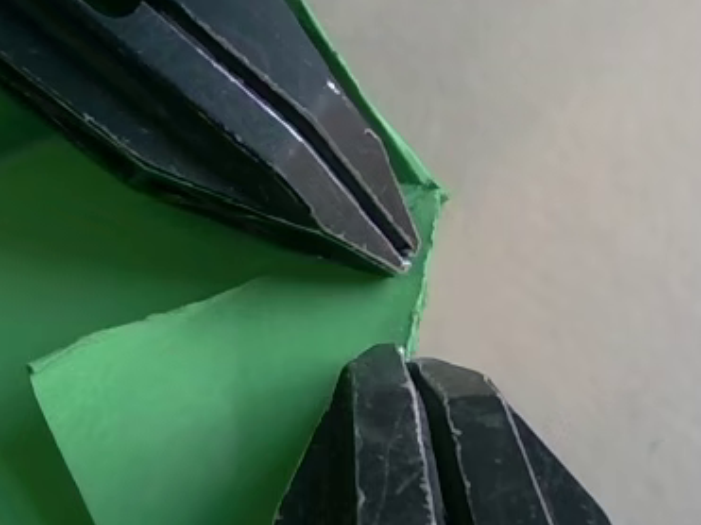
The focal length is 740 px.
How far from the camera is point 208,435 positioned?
0.096 m

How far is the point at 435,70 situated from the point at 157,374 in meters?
0.073

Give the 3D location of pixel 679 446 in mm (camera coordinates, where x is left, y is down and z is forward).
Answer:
(-44, 25, 97)

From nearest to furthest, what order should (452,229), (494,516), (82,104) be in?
(494,516) → (82,104) → (452,229)

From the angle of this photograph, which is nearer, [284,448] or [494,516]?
[494,516]

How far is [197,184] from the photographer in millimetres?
98

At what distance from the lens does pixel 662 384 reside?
102 mm

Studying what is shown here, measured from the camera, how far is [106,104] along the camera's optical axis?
94 millimetres

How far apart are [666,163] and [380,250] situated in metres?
0.053

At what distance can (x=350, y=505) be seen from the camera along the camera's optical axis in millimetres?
64

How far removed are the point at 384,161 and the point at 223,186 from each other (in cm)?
2.4

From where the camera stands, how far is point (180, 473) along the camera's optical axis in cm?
9.3

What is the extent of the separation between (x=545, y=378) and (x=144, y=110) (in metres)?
0.065

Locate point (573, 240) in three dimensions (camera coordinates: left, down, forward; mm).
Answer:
(-35, -3, 116)

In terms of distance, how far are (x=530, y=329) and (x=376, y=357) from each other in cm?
2.9

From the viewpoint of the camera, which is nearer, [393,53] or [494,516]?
[494,516]

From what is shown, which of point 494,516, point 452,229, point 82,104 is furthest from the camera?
point 452,229

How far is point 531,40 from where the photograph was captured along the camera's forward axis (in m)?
0.137

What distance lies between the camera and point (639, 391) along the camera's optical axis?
0.333 feet

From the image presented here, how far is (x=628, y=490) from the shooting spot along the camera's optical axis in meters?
0.093

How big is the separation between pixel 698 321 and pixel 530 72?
0.175ft

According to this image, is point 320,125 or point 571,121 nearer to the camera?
point 320,125

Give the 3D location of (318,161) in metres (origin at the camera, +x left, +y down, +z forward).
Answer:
(0.004, -0.014, 0.100)
